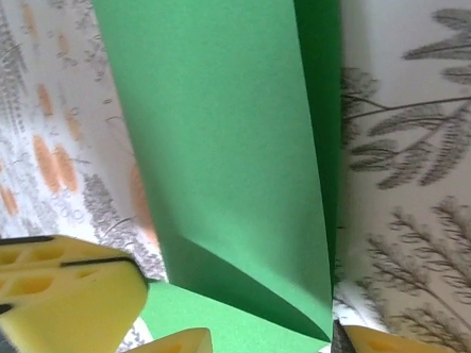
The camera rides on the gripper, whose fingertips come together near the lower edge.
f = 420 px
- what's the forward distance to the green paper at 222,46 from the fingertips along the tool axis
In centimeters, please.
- Approx. 3.5 centimeters
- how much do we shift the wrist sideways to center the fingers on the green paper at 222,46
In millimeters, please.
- 12 millimeters to the left
